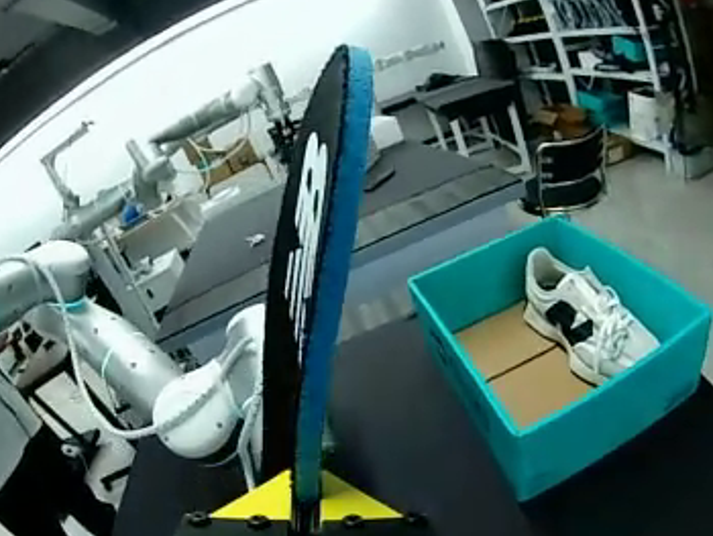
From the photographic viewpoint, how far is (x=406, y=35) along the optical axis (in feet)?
13.79

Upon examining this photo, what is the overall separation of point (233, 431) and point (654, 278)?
1.875ft

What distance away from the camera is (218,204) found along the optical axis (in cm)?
395.5

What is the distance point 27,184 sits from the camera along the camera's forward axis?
3977 millimetres

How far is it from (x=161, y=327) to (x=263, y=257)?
43.7cm

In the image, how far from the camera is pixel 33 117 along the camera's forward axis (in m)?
3.68

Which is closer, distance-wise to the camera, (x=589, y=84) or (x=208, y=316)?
(x=208, y=316)

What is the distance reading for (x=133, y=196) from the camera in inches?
59.86

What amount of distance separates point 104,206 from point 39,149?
3657 millimetres

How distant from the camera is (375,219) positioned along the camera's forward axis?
142.0 cm

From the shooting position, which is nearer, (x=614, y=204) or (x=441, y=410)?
(x=441, y=410)

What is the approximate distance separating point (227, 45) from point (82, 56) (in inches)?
66.76

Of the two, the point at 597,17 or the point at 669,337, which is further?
the point at 597,17

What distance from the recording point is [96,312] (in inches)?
23.74

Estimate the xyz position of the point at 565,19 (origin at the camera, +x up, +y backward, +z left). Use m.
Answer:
(2.172, -2.922, -1.837)

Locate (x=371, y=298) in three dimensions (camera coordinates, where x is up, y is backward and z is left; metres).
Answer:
(-0.070, -0.992, -0.036)

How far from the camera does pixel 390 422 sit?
626 mm

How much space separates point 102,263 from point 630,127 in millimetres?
3834

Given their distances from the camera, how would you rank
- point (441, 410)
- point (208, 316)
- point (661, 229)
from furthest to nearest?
1. point (661, 229)
2. point (208, 316)
3. point (441, 410)

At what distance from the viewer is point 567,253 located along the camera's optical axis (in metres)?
0.67

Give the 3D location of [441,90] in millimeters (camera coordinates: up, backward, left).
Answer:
(1751, -3918, -856)

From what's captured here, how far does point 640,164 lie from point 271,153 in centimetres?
344.6

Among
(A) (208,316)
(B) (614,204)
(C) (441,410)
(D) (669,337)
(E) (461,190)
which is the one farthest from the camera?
(B) (614,204)
